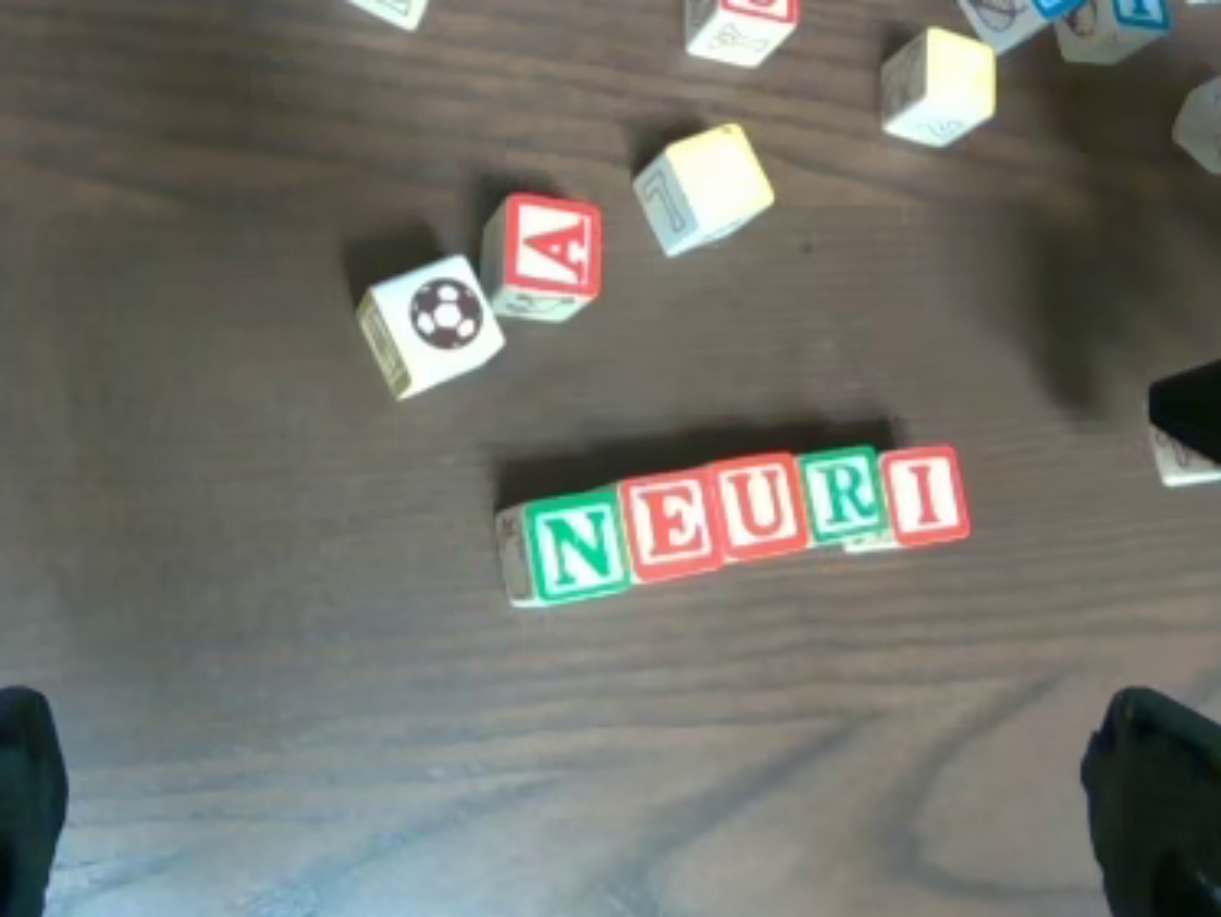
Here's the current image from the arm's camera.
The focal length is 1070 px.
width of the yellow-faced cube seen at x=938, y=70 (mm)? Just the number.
40
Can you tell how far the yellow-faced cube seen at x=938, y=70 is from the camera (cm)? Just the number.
38.5
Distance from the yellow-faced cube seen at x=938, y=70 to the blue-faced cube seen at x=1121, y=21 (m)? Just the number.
0.101
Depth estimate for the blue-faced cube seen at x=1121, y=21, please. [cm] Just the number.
42.4
